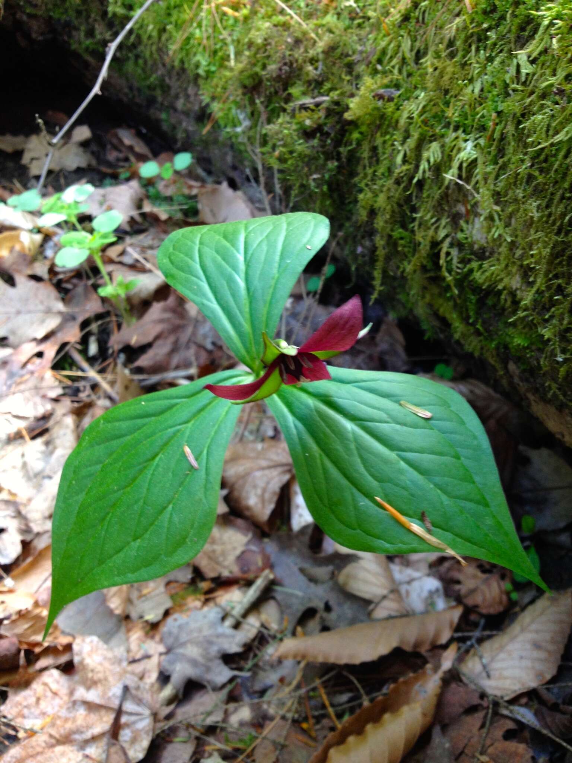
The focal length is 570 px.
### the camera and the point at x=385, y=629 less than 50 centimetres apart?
Yes.

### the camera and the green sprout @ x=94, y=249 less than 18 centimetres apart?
No.

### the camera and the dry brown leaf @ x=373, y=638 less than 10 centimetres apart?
No.

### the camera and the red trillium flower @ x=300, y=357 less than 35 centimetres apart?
Yes.

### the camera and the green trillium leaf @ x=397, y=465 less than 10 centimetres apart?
No.

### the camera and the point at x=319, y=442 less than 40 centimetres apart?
Yes.

